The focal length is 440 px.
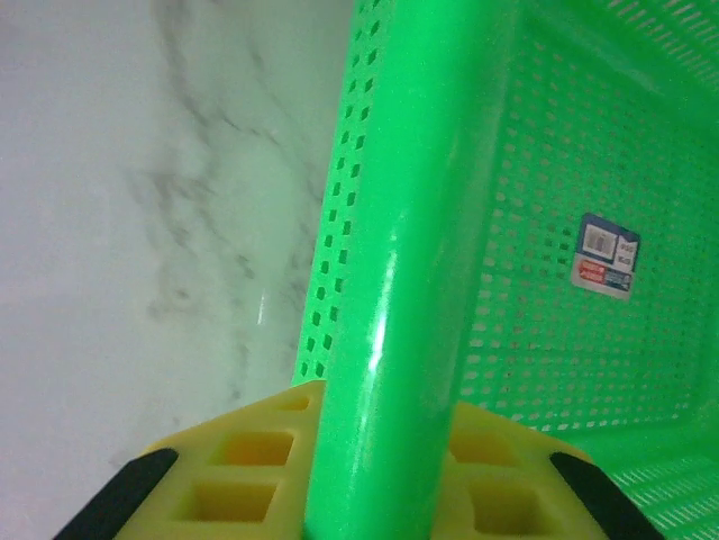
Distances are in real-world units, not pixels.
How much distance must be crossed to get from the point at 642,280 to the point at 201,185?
0.230m

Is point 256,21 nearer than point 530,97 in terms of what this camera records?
Yes

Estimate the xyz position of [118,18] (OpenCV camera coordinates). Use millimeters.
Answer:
(-69, -71, 125)

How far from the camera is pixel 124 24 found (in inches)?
4.94

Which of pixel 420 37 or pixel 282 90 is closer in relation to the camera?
pixel 420 37

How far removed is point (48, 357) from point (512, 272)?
0.170 m

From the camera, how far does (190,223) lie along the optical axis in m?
0.139

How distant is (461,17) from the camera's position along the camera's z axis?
1.83 inches

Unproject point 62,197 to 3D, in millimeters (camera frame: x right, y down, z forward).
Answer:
(-83, -20, 123)

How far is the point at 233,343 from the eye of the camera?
15.0 centimetres

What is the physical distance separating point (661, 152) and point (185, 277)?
0.242 m

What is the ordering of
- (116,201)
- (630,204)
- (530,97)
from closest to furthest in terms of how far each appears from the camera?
(116,201), (530,97), (630,204)

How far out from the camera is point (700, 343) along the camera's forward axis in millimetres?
271

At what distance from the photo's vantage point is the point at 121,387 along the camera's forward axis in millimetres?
135

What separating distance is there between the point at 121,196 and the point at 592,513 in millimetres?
135

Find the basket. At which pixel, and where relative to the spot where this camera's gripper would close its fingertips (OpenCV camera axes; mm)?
(427, 225), offset (6, -34, -48)

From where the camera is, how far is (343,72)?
159 mm

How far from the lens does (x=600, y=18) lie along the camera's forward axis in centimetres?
17.0
